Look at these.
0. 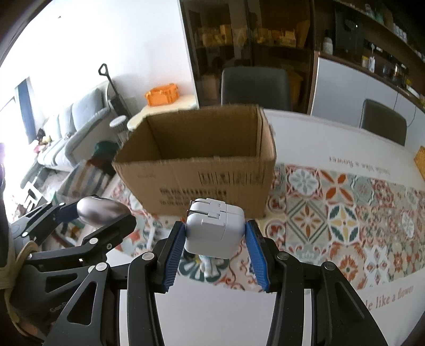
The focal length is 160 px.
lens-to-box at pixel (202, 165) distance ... 19.3 cm.
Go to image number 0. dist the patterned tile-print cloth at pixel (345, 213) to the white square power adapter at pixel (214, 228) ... 32.6 cm.
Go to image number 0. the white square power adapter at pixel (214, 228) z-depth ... 11.0 cm.
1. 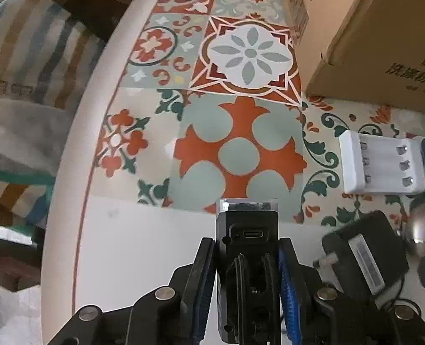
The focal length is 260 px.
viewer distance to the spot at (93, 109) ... 19.2 cm.
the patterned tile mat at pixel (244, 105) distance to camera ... 19.3 cm.
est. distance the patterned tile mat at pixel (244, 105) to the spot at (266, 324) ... 15.4 cm.
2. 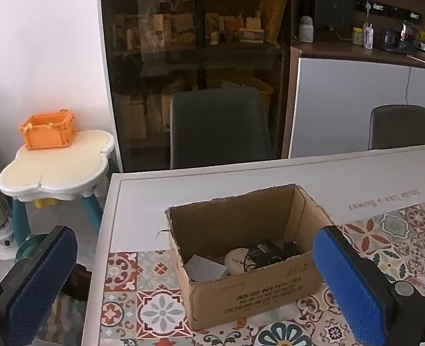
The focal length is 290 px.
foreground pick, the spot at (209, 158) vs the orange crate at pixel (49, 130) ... The spot at (209, 158).
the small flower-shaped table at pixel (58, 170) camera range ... 125.3 cm.
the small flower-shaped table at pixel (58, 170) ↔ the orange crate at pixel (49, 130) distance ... 27.7 cm.
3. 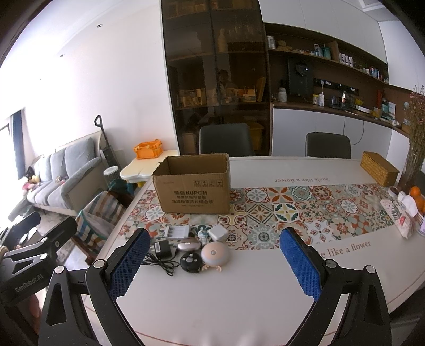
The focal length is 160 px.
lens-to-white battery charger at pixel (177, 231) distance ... 47.5 cm.
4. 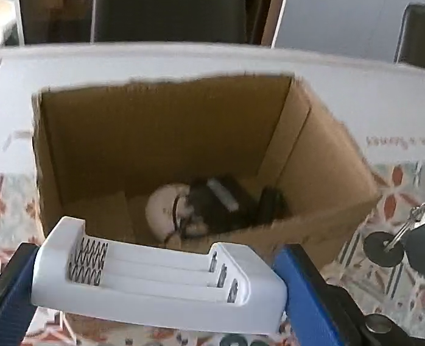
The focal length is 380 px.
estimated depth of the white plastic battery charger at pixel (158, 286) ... 11.2 cm.
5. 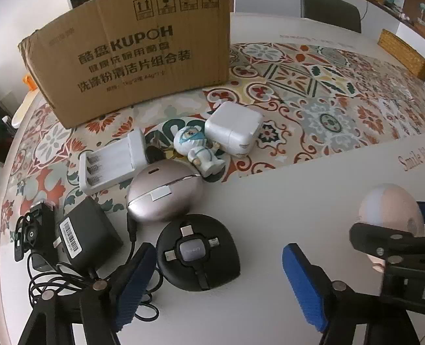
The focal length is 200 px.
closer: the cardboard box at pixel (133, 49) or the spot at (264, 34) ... The cardboard box at pixel (133, 49).
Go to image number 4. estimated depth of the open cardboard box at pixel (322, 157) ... 32.4 cm.
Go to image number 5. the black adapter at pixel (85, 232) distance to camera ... 12.3 cm.
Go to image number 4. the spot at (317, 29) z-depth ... 117.1 cm.
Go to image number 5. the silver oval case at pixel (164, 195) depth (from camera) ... 13.9 cm.
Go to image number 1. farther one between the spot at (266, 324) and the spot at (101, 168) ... The spot at (101, 168).
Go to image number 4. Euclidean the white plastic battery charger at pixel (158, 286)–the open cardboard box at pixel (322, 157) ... 24.6 cm.
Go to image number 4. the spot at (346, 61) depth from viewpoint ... 72.0 cm.
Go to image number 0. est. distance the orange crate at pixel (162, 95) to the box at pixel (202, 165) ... 143.0 cm.
